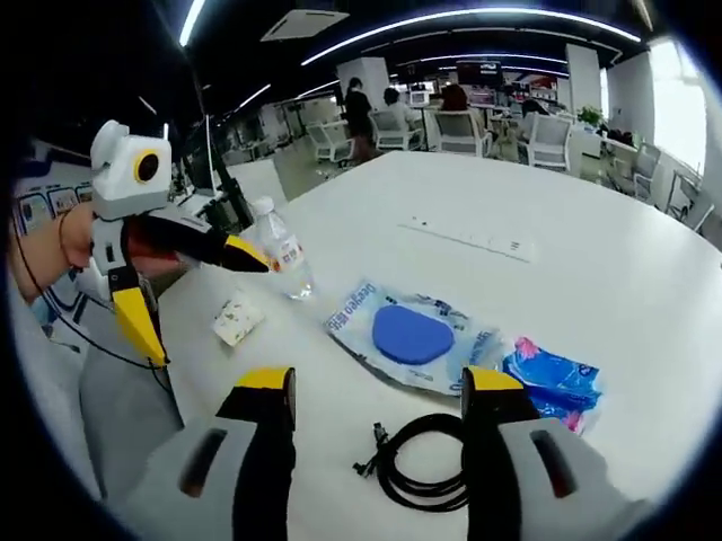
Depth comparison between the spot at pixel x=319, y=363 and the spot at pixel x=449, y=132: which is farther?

spot at pixel x=449, y=132

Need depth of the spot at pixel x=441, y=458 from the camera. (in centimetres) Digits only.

16.8

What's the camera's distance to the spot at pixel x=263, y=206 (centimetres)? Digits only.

29.6

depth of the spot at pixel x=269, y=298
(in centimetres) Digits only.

40.6

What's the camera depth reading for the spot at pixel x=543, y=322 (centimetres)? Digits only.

25.9

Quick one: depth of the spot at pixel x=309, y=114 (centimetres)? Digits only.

458.5

